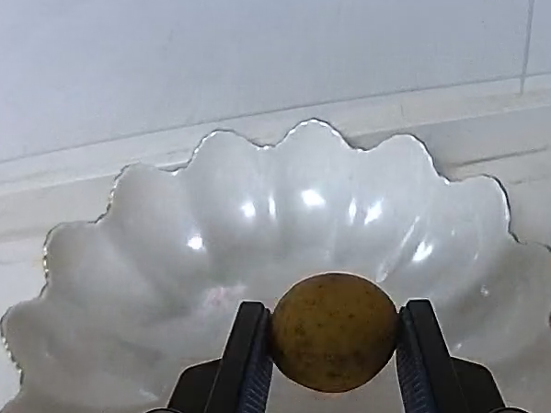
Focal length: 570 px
Q: Camera distance of the bowl seen at [143, 289]?
A: 331 mm
Q: width of the yellow-brown speckled fruit seen at [333, 330]?
A: 25 mm
